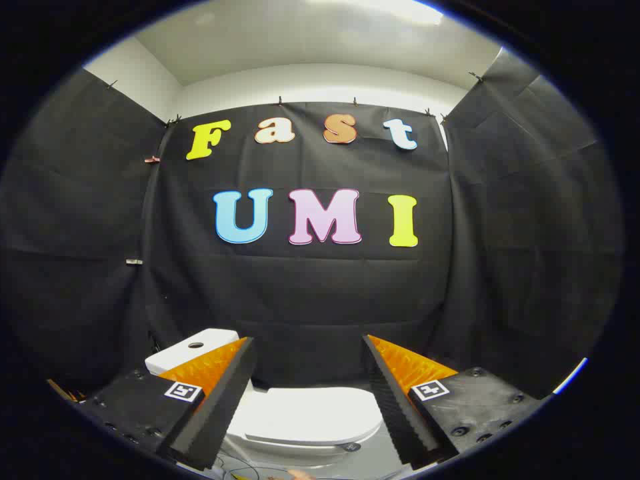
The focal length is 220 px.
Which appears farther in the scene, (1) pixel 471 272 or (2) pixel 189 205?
(2) pixel 189 205

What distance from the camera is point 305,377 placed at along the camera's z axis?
912 millimetres

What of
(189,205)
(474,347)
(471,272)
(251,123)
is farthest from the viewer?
(251,123)

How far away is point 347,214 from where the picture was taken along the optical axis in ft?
3.466

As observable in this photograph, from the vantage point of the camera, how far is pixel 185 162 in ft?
3.667

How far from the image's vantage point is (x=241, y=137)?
1175 millimetres

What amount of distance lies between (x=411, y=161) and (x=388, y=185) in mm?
288

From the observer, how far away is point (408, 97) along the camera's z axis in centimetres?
135.7

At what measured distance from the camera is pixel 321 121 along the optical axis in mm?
1224

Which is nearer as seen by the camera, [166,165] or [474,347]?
[474,347]

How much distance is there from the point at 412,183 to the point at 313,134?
66.9 cm

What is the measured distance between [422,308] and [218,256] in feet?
3.483

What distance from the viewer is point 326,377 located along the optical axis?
915mm

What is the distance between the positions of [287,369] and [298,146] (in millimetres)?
1393

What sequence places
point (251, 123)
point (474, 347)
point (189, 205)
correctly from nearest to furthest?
point (474, 347), point (189, 205), point (251, 123)

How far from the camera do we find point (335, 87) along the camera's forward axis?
135.7cm

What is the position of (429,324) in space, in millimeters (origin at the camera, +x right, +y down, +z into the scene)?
(587, 505, 979)

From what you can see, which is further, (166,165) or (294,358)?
(166,165)

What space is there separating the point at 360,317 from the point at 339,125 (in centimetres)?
129.5

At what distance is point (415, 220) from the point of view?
1.065m

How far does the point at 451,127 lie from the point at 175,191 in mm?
1889

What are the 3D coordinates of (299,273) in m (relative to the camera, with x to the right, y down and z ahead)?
(-0.092, 0.172, 0.979)

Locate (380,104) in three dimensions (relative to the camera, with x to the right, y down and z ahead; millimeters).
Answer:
(470, -1193, 1315)
